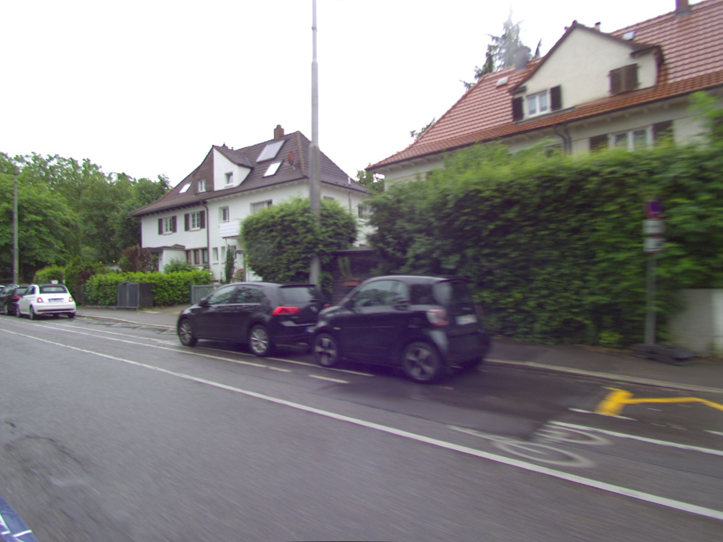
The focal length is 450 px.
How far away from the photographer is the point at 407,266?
1100 cm

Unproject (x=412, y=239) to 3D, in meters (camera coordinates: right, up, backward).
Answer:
(1.22, 0.75, -10.88)

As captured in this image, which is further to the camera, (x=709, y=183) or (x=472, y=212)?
(x=472, y=212)

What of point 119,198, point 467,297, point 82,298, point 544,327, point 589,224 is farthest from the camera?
point 119,198

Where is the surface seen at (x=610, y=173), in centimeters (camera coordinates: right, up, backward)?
(431, 164, -799)

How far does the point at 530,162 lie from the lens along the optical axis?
9.09 m

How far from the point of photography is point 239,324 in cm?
898

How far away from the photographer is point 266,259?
44.8ft

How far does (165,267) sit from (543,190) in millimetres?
30366

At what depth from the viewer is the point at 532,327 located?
30.0ft

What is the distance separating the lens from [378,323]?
6830 millimetres

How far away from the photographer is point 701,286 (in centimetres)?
760

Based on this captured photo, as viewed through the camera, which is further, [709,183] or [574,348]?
[574,348]

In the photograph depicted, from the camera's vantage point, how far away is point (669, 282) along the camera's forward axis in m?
7.55

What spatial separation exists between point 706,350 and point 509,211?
3.88 metres

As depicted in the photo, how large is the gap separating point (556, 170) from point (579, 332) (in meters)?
3.01

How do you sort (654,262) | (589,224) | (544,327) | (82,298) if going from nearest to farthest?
(654,262) < (589,224) < (544,327) < (82,298)

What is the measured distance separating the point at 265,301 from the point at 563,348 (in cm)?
573

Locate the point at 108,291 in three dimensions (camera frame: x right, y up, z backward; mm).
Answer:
(-13184, -1038, -22918)

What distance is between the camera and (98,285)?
23.7 meters

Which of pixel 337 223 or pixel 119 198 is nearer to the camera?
pixel 337 223

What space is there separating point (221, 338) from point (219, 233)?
23963 millimetres

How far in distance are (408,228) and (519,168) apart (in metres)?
3.09
